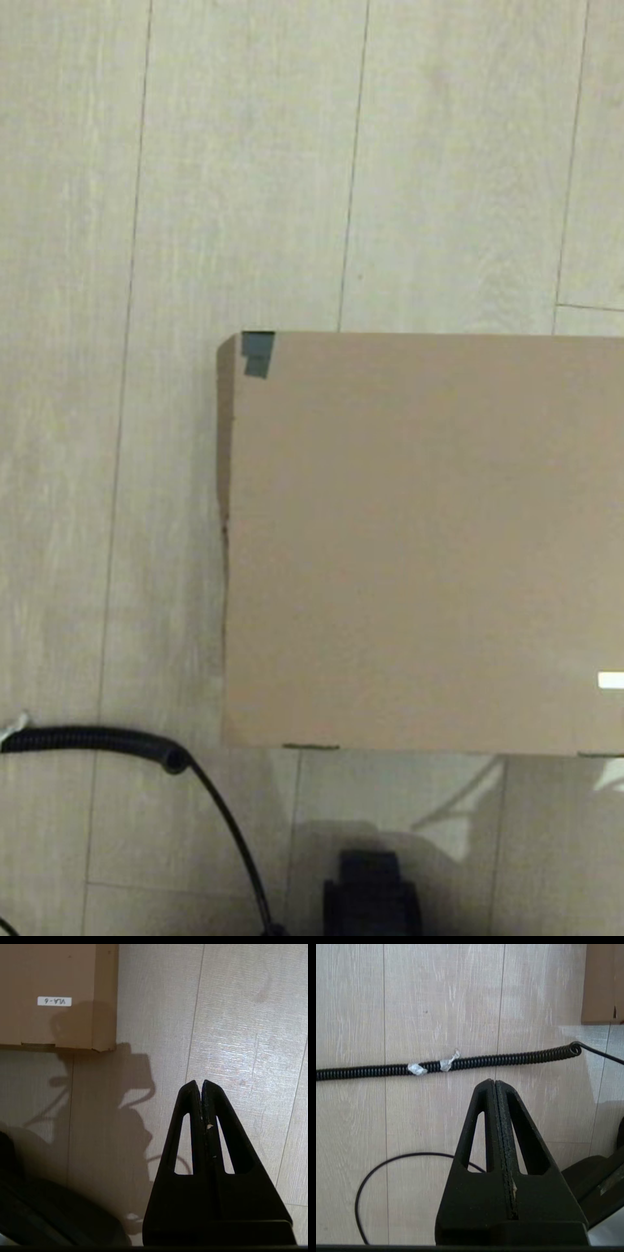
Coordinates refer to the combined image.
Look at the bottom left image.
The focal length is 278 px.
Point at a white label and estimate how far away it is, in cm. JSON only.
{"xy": [54, 1001], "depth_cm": 32.5}
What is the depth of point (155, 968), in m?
0.455
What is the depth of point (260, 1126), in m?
0.510
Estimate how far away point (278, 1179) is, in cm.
53.3
